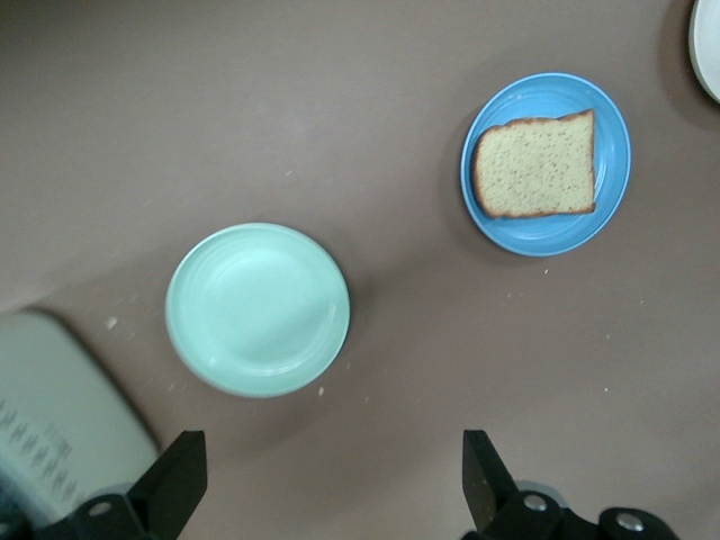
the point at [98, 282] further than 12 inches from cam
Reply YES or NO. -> YES.
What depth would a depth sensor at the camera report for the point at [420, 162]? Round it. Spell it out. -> Nineteen inches.
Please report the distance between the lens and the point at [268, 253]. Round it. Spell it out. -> Nineteen inches.
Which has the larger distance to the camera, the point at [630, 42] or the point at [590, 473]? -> The point at [590, 473].
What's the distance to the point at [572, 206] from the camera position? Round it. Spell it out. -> Nineteen inches.
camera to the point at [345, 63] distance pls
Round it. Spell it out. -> Eighteen inches.
